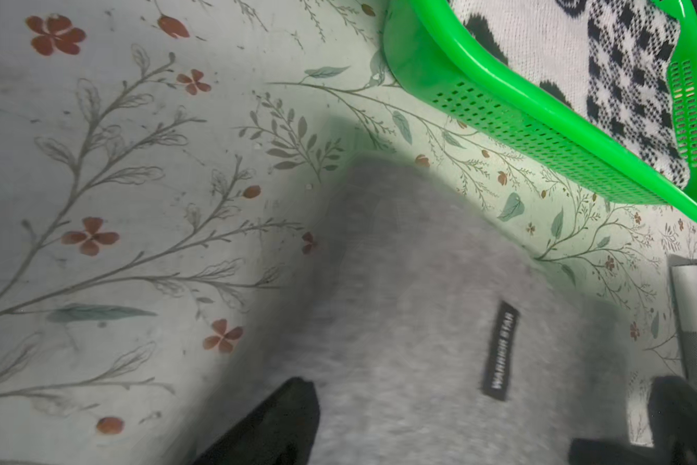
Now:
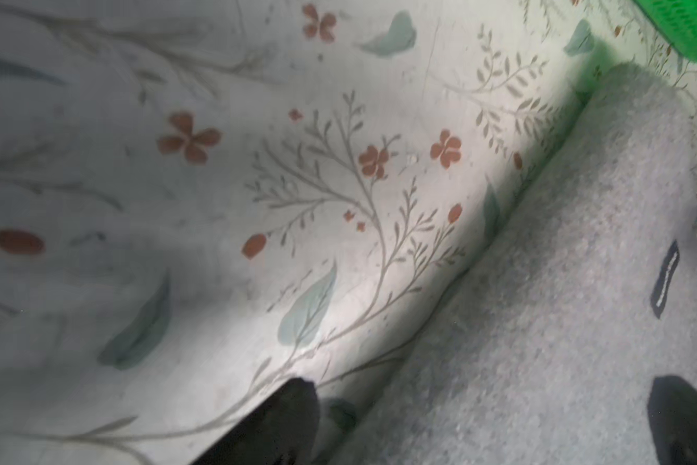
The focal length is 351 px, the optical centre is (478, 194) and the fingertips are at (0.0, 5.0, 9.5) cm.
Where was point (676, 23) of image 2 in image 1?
[588, 183]
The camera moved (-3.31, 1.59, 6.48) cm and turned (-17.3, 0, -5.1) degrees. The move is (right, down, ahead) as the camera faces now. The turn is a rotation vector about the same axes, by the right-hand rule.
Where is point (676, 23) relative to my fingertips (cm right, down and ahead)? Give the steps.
In image 1: (588, 183)
Lens distortion: small
Without the rotation = (588, 183) rotated by (17.3, 0, 5.1) degrees = (599, 83)
Shift in x = 599 − 676 = -77 px
Pixels from centre = 599 − 478 = 121 px
Depth = (focal length × move right − pixels from centre × move ahead) / shift = (351 × (-3.31) − 121 × 6.48) / (-77) = (-1161.81 − 784.08) / (-77) = -1945.89 / (-77) = 25.3 cm
Right of the camera ≈ 14.3 cm
Down from the camera ≈ -11.5 cm
Offset = (right, down, depth) − fingertips = (14.3, -11.5, 25.3) − (0.0, 5.0, 9.5) = (14.3, -16.5, 15.8) cm
Is that point where the fingertips would close? no
